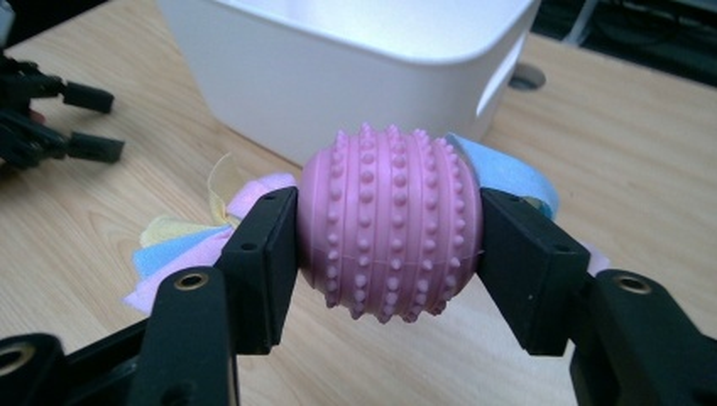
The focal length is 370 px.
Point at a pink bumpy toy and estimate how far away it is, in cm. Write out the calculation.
Location: (391, 215)
Edge pixels: (300, 224), (481, 224)
Span in pixels = 481 - 300 = 181 px
Physical span ≈ 4.6 cm
Depth = focal length · physical span / span in pixels = 370 · 4.6 / 181 = 9.4 cm
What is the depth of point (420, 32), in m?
0.35
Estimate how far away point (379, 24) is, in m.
0.37
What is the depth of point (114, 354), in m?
0.07
